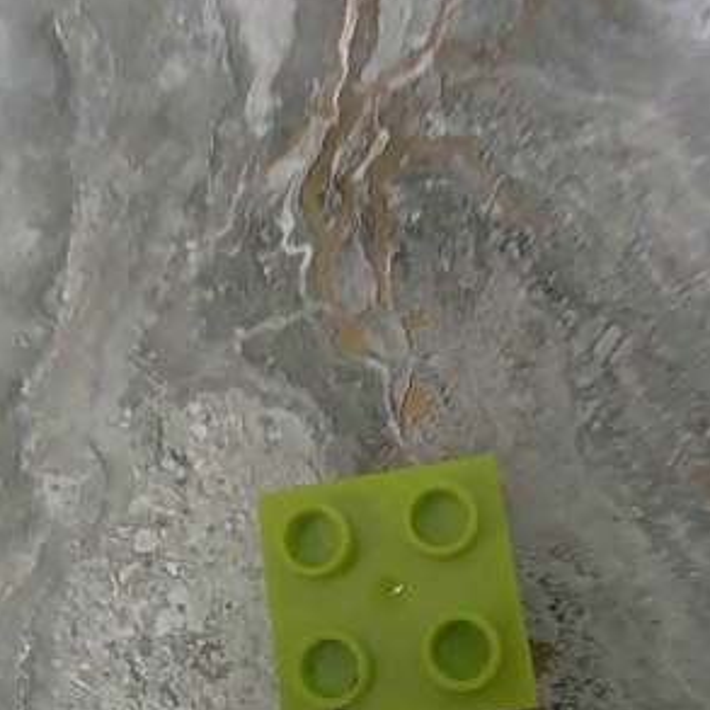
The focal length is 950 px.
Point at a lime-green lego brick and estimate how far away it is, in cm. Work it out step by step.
Position in the image: (376, 573)
Opposite edges: (271, 621), (515, 580)
Size in pixels = √((515 - 271)² + (621 - 580)²) = 247 px
Real size ≈ 3.1 cm
Depth = focal length × real size / size in pixels = 950 × 3.1 / 247 = 11.9 cm
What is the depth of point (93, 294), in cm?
15.8
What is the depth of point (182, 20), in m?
0.167
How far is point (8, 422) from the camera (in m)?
0.156
